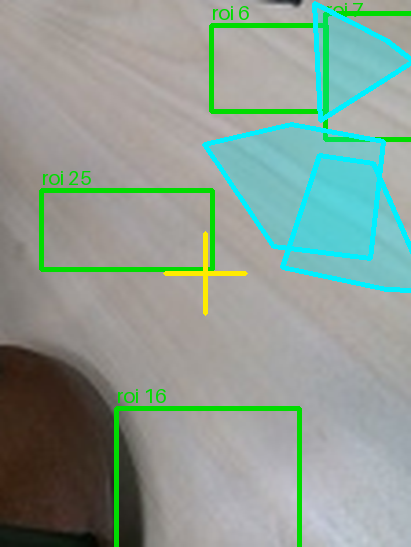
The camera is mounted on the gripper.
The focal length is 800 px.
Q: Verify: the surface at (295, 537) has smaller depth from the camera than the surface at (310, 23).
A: yes
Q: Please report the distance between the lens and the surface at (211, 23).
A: In camera coordinates, the surface at (211, 23) has a depth of 23.0 centimeters.
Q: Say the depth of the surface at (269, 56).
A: Measured from the camera, the surface at (269, 56) is 21.3 centimeters away.
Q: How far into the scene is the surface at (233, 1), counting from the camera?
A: The distance between the lens and the surface at (233, 1) is 22.8 centimeters.
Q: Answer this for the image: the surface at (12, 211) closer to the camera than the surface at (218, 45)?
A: no
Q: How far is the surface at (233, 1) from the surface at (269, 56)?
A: The surface at (233, 1) and the surface at (269, 56) are 2.5 centimeters apart.
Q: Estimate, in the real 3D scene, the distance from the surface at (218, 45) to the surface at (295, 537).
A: From the surface at (218, 45) to the surface at (295, 537) it is 13.2 centimeters.
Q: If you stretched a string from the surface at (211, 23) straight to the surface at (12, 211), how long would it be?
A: The actual distance between the surface at (211, 23) and the surface at (12, 211) is close to 8.6 centimeters.
